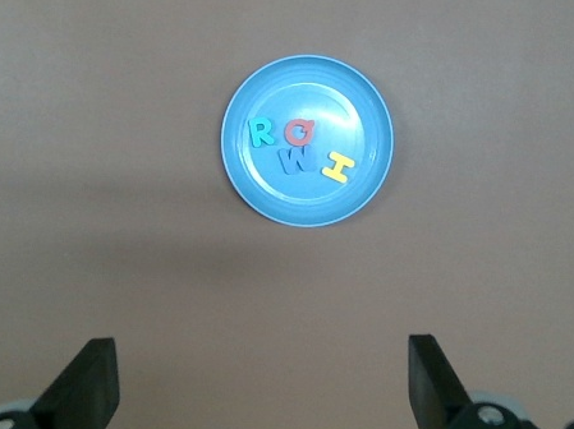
Operator: Distance from the jaw tips to the blue plate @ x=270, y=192 along the approach axis?
Options: 0.224 meters | 0.423 meters
Robot: 0.423 meters
Operator: Is the robot's tool lined up with the blue plate, allowing 0.016 meters of error?
Options: Yes | No
Robot: No
